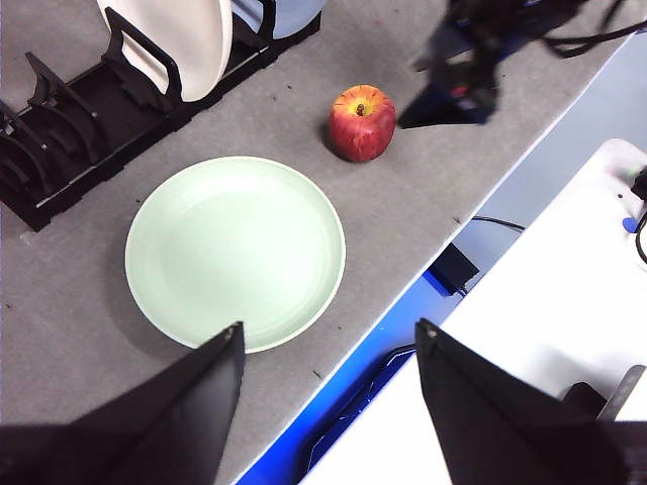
Question: On which side of the gripper does the rack @ x=82, y=126 appear in the picture, right or left?
a. right
b. left
Answer: b

Question: Which direction, right or left, would a robot push the pale green plate @ x=237, y=239 to get it to the apple @ x=362, y=113?
a. left
b. right
Answer: b

Question: Hey, if I nudge the gripper 0.2 m forward, are the fingertips going to end up short of the pale green plate @ x=237, y=239?
a. No
b. Yes
Answer: b

